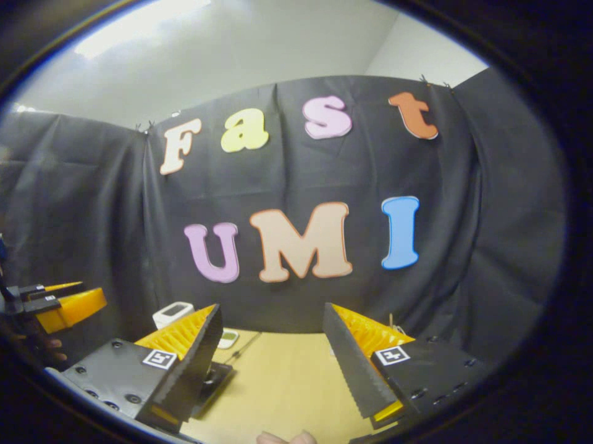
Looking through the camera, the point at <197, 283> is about 835 mm away.
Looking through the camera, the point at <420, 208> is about 705 mm away.
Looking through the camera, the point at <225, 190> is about 815 mm away.
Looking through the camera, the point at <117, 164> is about 724 mm away.
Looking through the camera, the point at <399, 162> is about 712 mm away.
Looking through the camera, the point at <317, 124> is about 768 mm away.
